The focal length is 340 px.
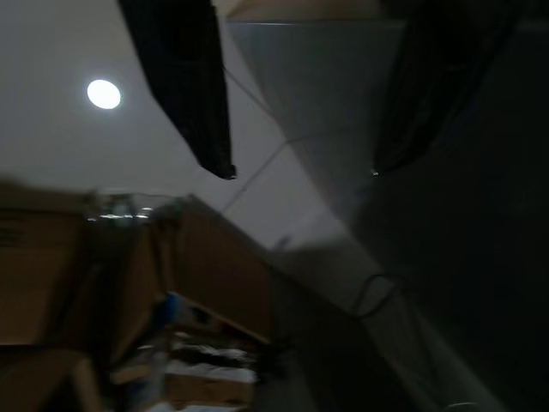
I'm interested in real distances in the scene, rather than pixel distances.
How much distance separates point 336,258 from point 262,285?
235 mm

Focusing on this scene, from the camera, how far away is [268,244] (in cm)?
93.1

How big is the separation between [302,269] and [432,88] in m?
0.911

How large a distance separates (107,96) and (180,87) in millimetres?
743

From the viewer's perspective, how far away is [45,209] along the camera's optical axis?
0.808 meters

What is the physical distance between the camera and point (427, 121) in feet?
0.261

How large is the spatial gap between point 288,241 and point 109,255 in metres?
0.463

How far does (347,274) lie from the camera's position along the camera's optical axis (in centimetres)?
90.7

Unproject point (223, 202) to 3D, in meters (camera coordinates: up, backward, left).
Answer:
(0.022, -0.870, 0.129)

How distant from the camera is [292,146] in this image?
0.812 m

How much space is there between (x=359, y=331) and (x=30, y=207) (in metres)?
0.864

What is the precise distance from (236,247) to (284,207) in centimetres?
16.8

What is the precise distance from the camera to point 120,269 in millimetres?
826

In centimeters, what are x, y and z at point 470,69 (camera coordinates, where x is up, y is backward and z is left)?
(2.9, -6.8, -4.0)

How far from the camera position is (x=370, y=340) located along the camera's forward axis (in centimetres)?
84.8

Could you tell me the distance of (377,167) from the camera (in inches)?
4.26

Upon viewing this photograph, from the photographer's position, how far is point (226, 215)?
0.882 m

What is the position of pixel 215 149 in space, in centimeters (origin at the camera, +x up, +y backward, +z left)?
(1.6, -8.8, 1.5)
